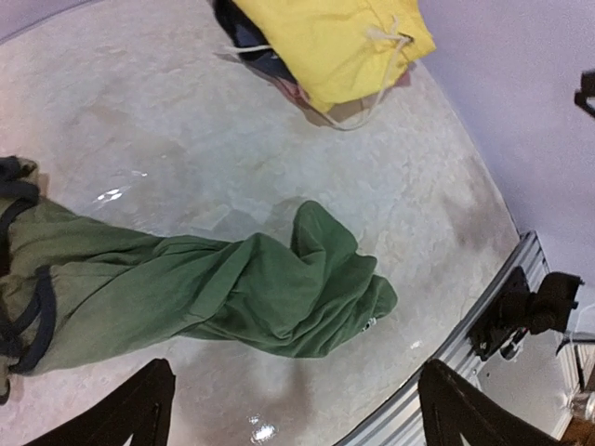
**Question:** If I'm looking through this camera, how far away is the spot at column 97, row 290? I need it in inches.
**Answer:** around 9.9 in

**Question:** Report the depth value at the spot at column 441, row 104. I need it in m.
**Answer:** around 0.521 m

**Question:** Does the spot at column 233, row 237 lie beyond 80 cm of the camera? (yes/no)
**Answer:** no

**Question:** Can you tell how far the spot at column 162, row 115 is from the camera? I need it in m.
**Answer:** around 0.342 m

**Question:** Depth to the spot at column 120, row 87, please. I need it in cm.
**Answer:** around 33.0 cm

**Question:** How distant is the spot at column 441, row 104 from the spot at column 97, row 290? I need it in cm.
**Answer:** around 59.9 cm

